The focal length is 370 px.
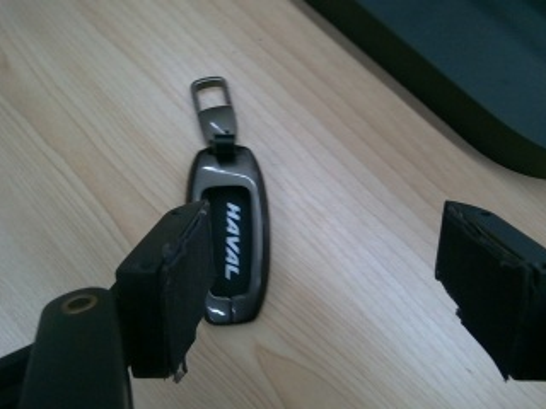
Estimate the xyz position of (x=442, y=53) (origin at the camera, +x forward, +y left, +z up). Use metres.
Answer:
(0.229, -0.108, 0.096)

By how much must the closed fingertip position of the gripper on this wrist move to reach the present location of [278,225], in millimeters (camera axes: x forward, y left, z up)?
(88, 11, -5)

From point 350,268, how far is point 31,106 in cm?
19.9

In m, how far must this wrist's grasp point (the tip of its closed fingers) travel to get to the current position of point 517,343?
0.058

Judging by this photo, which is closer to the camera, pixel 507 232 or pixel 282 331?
pixel 507 232

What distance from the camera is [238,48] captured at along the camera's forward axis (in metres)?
0.228

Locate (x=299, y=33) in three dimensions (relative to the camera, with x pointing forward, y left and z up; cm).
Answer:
(23.2, -1.7, 10.8)

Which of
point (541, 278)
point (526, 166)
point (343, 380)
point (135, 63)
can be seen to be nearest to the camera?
point (541, 278)

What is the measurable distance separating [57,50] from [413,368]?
0.876 ft

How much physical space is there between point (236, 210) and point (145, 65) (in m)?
0.110

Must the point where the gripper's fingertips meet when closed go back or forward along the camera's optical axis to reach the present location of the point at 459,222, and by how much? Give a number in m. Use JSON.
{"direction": "back", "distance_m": 0.025}

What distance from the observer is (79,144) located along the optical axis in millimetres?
209

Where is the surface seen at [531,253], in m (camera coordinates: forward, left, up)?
(0.069, -0.050, -0.010)

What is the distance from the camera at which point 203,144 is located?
0.692 ft

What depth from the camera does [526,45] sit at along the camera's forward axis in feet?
0.762

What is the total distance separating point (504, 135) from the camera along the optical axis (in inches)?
7.54

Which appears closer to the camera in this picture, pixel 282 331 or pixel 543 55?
pixel 282 331

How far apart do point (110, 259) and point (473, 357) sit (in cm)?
19.3

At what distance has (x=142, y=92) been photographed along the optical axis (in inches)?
8.60

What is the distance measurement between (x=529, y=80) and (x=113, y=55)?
25.8 centimetres

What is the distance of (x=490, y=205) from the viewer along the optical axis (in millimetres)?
206

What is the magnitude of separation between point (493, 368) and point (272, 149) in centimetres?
16.5

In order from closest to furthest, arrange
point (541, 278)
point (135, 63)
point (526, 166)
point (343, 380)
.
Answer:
point (541, 278) → point (343, 380) → point (526, 166) → point (135, 63)

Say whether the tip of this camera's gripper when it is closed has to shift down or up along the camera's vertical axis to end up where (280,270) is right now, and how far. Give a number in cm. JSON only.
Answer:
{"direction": "down", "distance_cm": 2.8}

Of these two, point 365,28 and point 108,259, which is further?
point 365,28

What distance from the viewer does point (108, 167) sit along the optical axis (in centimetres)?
20.6

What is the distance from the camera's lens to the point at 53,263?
0.192 metres
